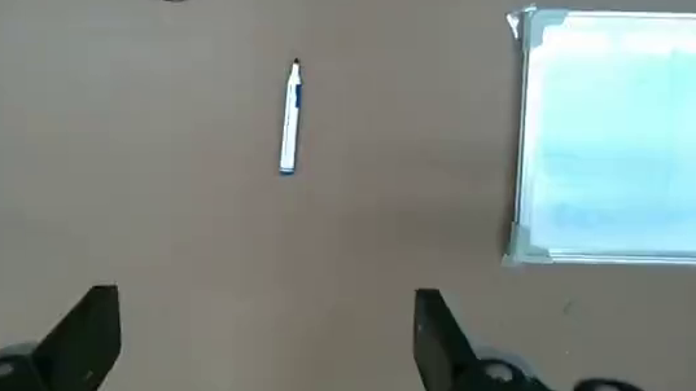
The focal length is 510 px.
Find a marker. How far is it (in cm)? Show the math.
Pixel: (290, 117)
Opposite edges: (286, 174), (296, 59)
Span in the image = √((296 - 286)² + (174 - 59)²) = 115 px
Real span ≈ 13.6 cm
Depth = focal length · real span / span in the image = 510 · 13.6 / 115 = 60.3 cm
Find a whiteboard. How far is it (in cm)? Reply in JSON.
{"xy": [618, 136], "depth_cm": 58.1}
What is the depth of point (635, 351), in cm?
60.9
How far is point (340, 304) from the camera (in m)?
0.61
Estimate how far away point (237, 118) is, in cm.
60.2
